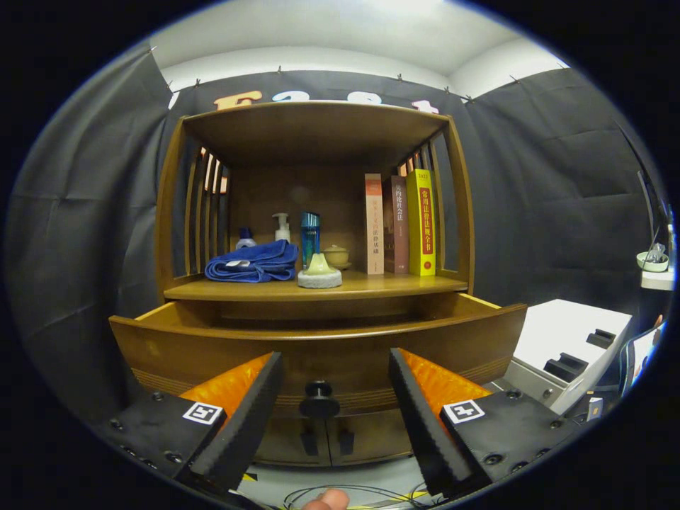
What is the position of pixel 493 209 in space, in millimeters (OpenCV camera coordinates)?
(960, -339, 1200)

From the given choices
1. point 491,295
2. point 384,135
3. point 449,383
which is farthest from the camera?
point 491,295

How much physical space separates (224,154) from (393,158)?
1.709 ft

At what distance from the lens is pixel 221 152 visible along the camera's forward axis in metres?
0.542

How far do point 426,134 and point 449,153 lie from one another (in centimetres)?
12.6

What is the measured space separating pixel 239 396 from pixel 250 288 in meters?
0.327

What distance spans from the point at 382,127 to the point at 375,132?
31 mm

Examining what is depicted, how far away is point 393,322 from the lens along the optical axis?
20.03 inches

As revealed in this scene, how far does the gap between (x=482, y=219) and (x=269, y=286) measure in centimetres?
128.8

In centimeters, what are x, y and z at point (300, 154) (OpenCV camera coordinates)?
(-11.7, -35.0, 63.6)

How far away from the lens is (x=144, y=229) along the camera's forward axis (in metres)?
0.813

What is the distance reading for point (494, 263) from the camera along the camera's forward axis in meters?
1.182

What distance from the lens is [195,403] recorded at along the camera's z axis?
2.40 inches

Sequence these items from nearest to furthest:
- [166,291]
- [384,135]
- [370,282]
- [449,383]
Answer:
[449,383] → [166,291] → [370,282] → [384,135]

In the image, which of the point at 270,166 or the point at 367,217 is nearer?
the point at 367,217

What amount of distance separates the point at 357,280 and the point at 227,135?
0.516 meters

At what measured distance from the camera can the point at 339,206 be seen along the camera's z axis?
751 millimetres

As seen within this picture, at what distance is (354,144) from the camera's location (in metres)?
0.585

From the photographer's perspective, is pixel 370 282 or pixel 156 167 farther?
pixel 156 167

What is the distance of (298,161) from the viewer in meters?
0.684

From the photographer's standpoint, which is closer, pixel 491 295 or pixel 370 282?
pixel 370 282

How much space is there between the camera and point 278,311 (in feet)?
1.771

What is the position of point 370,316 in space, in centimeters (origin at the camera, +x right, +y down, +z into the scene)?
(7.8, 17.7, 55.8)
